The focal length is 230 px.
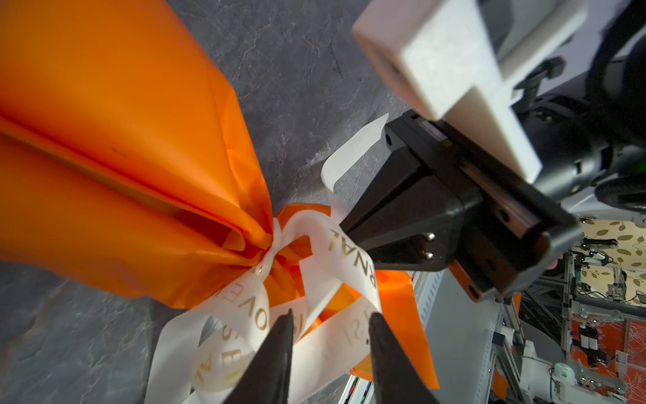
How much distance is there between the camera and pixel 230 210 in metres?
0.095

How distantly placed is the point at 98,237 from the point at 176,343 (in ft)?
0.368

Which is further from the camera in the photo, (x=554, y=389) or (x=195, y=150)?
(x=554, y=389)

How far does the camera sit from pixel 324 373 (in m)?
0.116

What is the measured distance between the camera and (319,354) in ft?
0.388

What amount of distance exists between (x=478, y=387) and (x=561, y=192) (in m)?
0.653

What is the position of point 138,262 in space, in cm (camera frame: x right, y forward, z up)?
(-7.3, 8.7, -2.3)

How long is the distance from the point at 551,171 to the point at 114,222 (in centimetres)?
18.4

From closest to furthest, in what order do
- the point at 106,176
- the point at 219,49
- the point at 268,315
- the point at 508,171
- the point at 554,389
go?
1. the point at 106,176
2. the point at 508,171
3. the point at 268,315
4. the point at 219,49
5. the point at 554,389

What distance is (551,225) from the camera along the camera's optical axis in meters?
0.084

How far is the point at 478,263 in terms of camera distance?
4.68 inches

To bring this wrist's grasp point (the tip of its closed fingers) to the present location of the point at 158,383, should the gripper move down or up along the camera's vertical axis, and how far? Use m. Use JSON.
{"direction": "down", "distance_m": 0.062}

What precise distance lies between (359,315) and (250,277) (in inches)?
2.33

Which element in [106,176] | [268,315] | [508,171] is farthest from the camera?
[268,315]

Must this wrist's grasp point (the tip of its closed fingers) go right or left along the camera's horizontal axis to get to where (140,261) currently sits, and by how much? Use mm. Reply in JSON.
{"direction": "left", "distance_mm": 71}

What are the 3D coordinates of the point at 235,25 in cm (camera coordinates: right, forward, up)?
(-7.2, 18.0, 12.8)

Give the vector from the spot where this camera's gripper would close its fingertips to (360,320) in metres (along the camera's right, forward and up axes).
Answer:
(0.018, 0.022, -0.007)

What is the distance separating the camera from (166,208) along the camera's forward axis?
9.7cm

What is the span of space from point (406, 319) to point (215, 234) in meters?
0.186

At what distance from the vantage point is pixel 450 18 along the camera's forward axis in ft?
0.160

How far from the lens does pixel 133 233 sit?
0.277 feet

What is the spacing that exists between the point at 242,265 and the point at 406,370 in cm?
8.9

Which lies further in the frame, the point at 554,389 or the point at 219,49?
the point at 554,389

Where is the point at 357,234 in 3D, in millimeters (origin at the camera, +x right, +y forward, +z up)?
(16, 119, -18)

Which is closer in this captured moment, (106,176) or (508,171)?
(106,176)

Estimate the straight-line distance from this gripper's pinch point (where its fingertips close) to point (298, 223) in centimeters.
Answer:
5.3

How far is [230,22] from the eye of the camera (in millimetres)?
177
